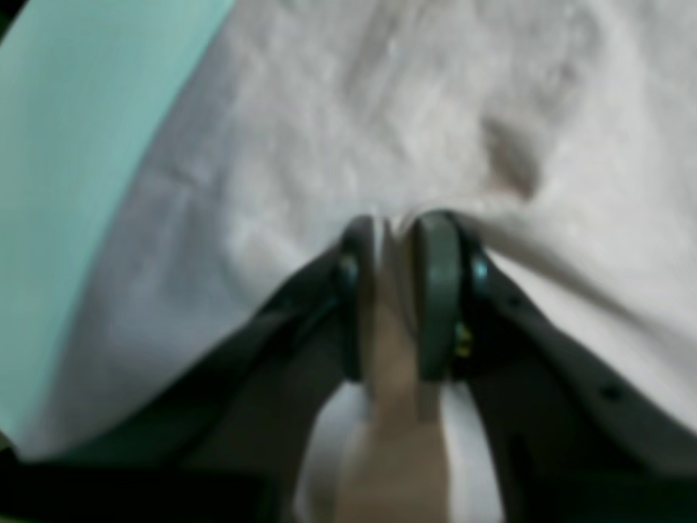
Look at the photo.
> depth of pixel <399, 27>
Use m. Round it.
0.13
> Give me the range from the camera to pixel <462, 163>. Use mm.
126
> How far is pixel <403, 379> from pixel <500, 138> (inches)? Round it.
3
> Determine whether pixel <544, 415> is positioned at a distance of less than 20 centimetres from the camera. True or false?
true
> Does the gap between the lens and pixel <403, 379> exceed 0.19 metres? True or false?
false
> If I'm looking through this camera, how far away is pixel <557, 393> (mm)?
61
